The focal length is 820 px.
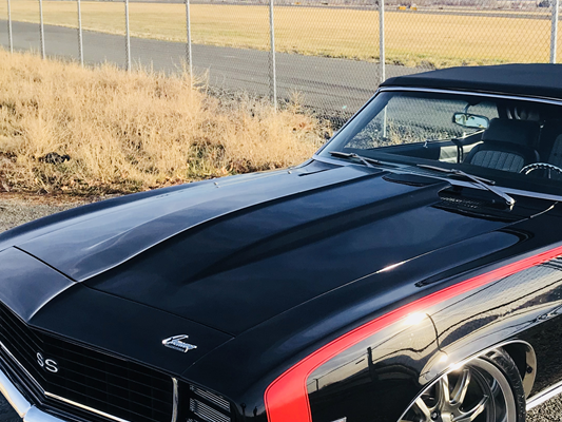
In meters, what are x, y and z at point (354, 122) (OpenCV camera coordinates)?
(0.41, -0.48, 4.52)

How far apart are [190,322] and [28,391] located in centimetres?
74

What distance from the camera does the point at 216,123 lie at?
1100 cm

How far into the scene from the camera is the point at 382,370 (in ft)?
7.93

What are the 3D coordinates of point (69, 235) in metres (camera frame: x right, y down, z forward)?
(-0.85, 0.10, 3.44)

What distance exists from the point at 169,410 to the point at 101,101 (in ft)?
33.1

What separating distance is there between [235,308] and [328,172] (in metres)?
1.61

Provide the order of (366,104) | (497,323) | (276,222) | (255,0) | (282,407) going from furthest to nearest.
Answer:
(255,0) → (366,104) → (276,222) → (497,323) → (282,407)

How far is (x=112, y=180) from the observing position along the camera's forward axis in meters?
8.93

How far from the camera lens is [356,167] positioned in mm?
4133

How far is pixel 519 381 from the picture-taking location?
2807mm

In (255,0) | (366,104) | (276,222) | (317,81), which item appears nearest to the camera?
(276,222)

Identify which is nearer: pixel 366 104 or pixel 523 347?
pixel 523 347

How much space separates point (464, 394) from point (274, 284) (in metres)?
0.79

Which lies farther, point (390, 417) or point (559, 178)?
point (559, 178)

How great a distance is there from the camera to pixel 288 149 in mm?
9423

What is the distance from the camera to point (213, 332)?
2.48 meters

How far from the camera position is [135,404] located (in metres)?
2.55

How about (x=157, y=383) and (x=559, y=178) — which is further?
(x=559, y=178)

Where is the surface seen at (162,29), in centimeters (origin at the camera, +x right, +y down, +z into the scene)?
(-651, -1013, 4790)

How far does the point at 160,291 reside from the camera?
110 inches

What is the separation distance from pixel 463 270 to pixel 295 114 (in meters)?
9.06

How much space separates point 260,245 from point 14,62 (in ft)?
52.8
